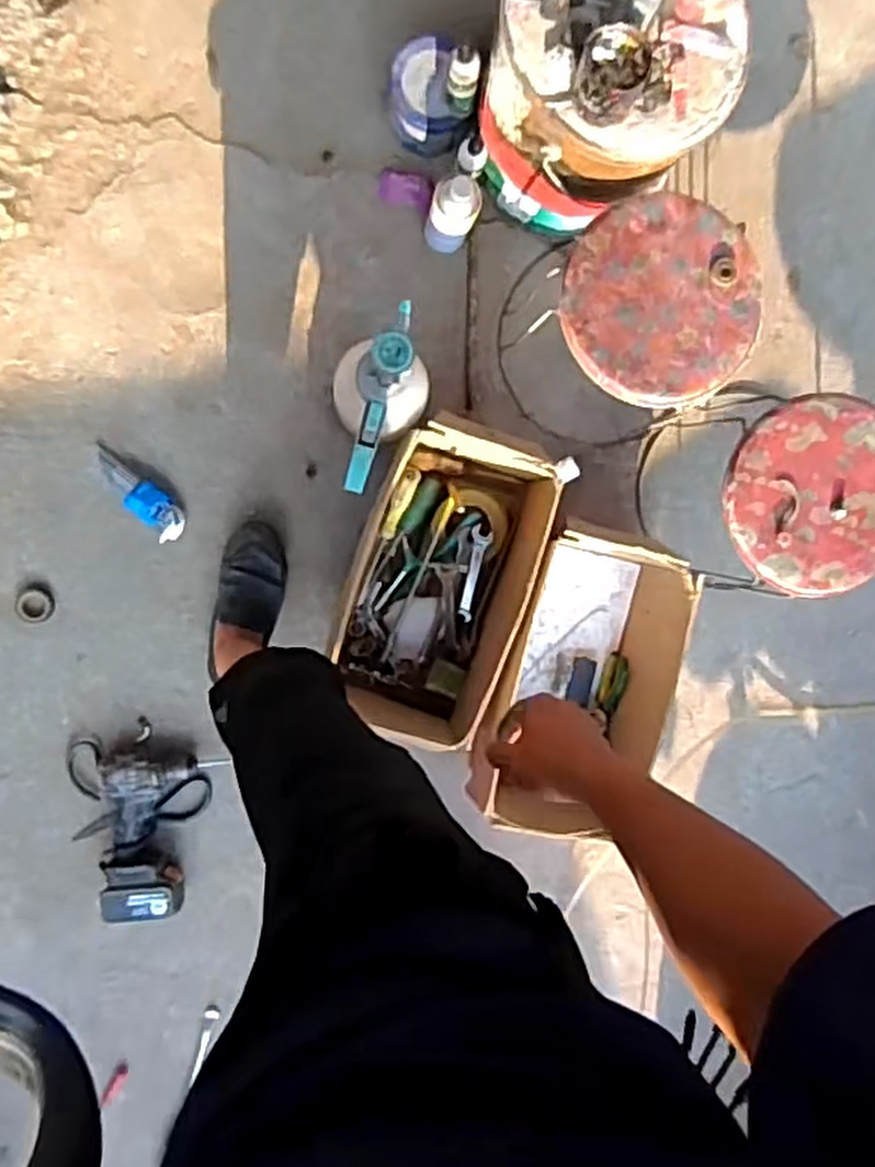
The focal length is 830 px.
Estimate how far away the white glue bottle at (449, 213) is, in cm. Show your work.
Endpoints: (465, 174), (441, 253)
True size ≈ 11.6 cm
Apparent size = √((465 - 441)² + (253 - 174)²) = 83 px
Depth = focal length · true size / apparent size = 830 · 11.6 / 83 = 116.0 cm
